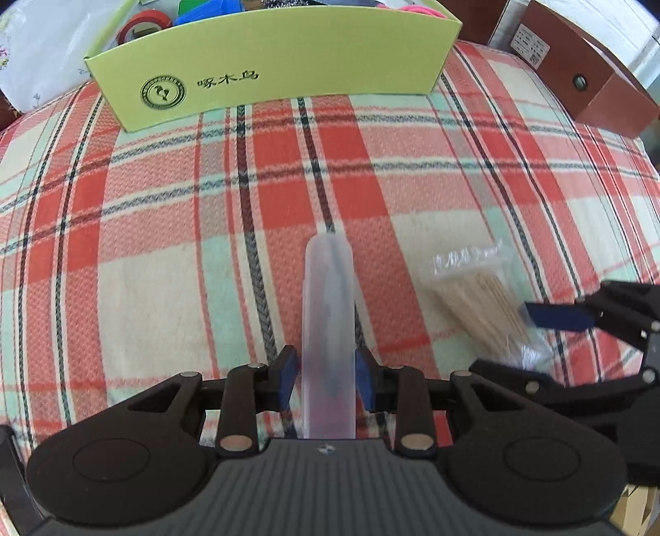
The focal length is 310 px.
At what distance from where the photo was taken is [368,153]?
21.0 cm

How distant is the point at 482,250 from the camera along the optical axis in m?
0.198

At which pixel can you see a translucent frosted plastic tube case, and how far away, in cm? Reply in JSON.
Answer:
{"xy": [328, 330], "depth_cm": 15.9}

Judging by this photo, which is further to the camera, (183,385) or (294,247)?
(294,247)

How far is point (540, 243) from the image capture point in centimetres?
20.7

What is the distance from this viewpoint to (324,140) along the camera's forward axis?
0.686 feet

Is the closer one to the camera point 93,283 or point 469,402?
point 469,402

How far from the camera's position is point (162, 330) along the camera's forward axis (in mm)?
161

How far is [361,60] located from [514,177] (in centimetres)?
16.4

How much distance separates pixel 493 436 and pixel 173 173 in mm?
227

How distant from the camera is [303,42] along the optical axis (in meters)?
0.166

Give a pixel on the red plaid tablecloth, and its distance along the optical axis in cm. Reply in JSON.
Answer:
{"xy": [165, 248], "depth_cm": 17.5}

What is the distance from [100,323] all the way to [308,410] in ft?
0.464

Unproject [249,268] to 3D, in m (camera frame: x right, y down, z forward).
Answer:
(-0.044, -0.006, 0.176)

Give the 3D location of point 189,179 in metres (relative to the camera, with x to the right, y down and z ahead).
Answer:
(-0.094, -0.069, 0.189)

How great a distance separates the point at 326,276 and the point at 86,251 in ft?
0.561

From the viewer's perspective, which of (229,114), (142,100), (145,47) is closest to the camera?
(145,47)

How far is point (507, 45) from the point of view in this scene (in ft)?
1.027

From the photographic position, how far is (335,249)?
0.176 m
